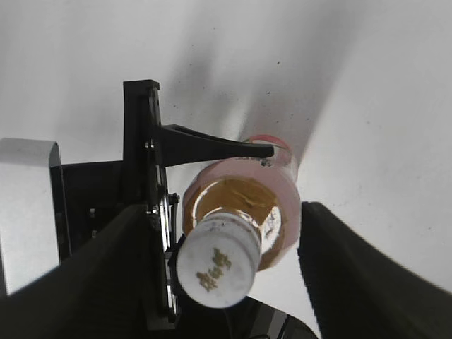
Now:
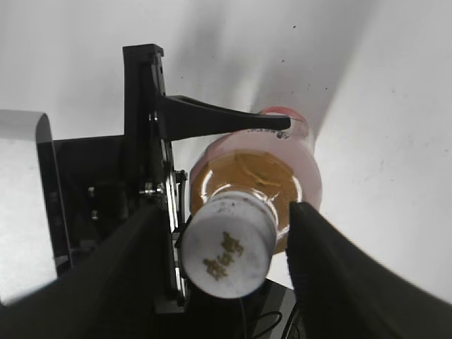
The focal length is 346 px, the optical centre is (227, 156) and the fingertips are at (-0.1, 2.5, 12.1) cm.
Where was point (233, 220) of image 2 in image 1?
[222, 238]
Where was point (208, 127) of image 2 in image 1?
[200, 154]
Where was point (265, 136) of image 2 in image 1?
[250, 164]
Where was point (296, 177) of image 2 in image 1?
[278, 201]
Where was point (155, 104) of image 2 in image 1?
[151, 133]
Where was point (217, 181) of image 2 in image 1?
[208, 204]
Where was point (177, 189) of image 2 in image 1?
[170, 211]
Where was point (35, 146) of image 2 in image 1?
[48, 172]
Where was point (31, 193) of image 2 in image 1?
[43, 214]
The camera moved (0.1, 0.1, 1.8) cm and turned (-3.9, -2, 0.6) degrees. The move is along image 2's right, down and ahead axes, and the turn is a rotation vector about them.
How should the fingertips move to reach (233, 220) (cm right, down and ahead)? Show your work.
Same point in image 1: (222, 238)
Lens distortion: small
Without the rotation = (222, 238) rotated by (3.9, 2, -0.6) degrees = (235, 213)
Shift in y = 213 - 220 = -7 px, too small to triangulate
Depth ~ 9.7 cm
Right of the camera = (x - centre x) * depth / focal length = (233 - 227) * 9.7 / 346 = 0.2 cm
Down from the camera = (y - centre y) * depth / focal length = (220 - 156) * 9.7 / 346 = 1.8 cm
Offset = (right, down, depth) - fingertips = (0.2, 1.8, 9.7) - (-0.1, 2.5, 12.1) = (0.3, -0.7, -2.4) cm
Between the fingers? maybe
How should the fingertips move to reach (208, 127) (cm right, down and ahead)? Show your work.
Same point in image 1: (200, 154)
Lens distortion: small
Without the rotation = (200, 154) rotated by (3.9, 2, -0.6) degrees = (212, 131)
Shift in x = 212 - 208 = 4 px, too small to triangulate
Depth ~ 17.2 cm
Right of the camera = (x - centre x) * depth / focal length = (208 - 227) * 17.2 / 346 = -0.9 cm
Down from the camera = (y - centre y) * depth / focal length = (127 - 156) * 17.2 / 346 = -1.4 cm
Offset = (right, down, depth) - fingertips = (-0.9, -1.4, 17.2) - (-0.1, 2.5, 12.1) = (-0.8, -3.9, 5.1) cm
Between the fingers? no
